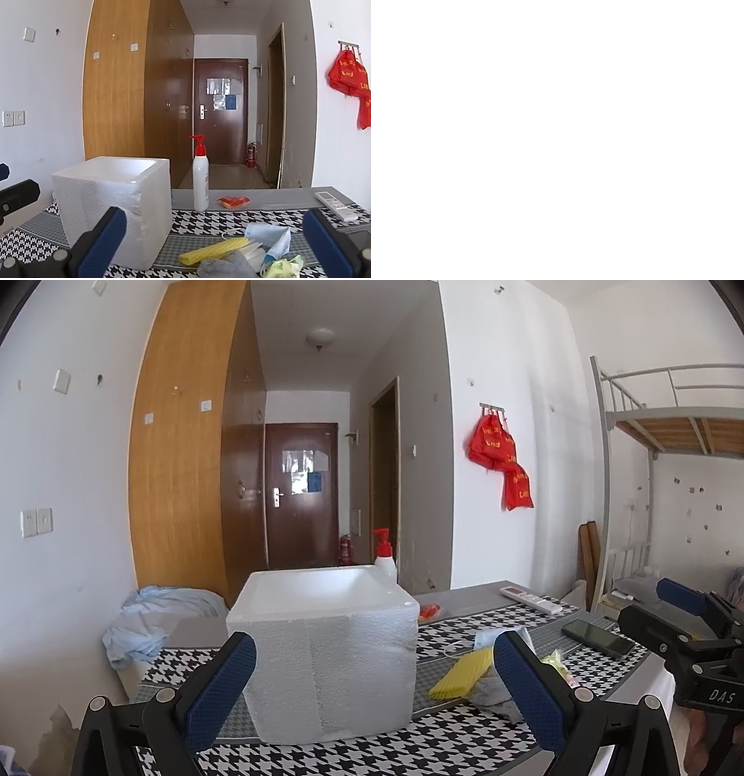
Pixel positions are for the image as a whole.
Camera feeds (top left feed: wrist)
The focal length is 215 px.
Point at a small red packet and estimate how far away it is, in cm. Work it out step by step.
Location: (233, 201)
Edges: (218, 202), (247, 202)
Apparent size = 247 - 218 = 29 px
Real size ≈ 7.9 cm
Distance from the camera = focal length * real size / apparent size = 215 * 7.9 / 29 = 58.6 cm
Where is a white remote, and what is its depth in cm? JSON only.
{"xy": [336, 205], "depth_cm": 49.4}
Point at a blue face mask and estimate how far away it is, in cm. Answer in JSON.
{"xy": [270, 236], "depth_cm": 37.1}
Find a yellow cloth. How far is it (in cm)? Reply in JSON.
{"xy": [214, 250], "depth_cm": 33.2}
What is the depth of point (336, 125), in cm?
137.3
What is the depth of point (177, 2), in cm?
220.2
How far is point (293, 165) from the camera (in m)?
1.89
